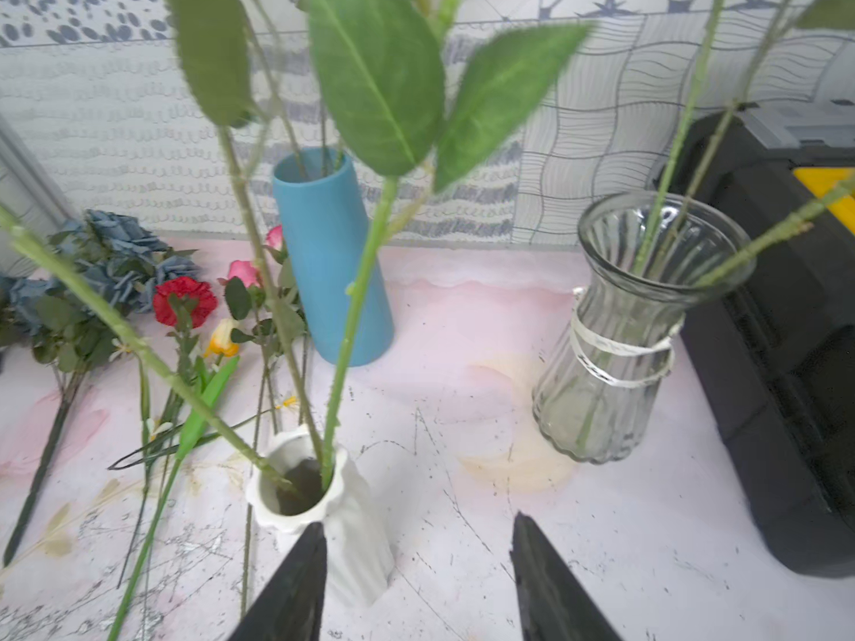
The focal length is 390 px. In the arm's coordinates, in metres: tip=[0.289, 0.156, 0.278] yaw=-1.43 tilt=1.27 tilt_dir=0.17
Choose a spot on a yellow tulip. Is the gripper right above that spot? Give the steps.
Yellow tulip: pixel (222, 345)
Spot straight below the gripper: below the image
Offset right in the image ≈ -0.247 m
Offset up in the image ≈ 0.272 m
Image right, in the arm's axes = (cos(yaw), sin(yaw)) = (cos(-1.43), sin(-1.43)) = (0.140, -0.990)
Image up, in the arm's axes = (-sin(yaw), cos(yaw)) = (0.990, 0.140)
Move = offset right × image right + offset up × image up = -0.247 × (0.140, -0.990) + 0.272 × (0.990, 0.140) = (0.235, 0.283) m
Goal = tip + move = (0.289, 0.156) + (0.235, 0.283) = (0.524, 0.439) m
Distance to move = √(0.235² + 0.283²) = 0.368 m
Lined up (within 0.02 m)? 0.368 ≥ 0.02, so no
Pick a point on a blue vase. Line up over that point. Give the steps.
Blue vase: pixel (325, 222)
Spot straight below the gripper: below the image
Offset right in the image ≈ -0.085 m
Offset up in the image ≈ 0.258 m
Image right, in the arm's axes = (cos(yaw), sin(yaw)) = (cos(-1.43), sin(-1.43)) = (0.140, -0.990)
Image up, in the arm's axes = (-sin(yaw), cos(yaw)) = (0.990, 0.140)
Move = offset right × image right + offset up × image up = -0.085 × (0.140, -0.990) + 0.258 × (0.990, 0.140) = (0.244, 0.120) m
Goal = tip + move = (0.289, 0.156) + (0.244, 0.120) = (0.533, 0.276) m
Distance to move = √(0.244² + 0.120²) = 0.272 m
Lined up to begin with (within 0.02 m)? 0.272 ≥ 0.02, so no
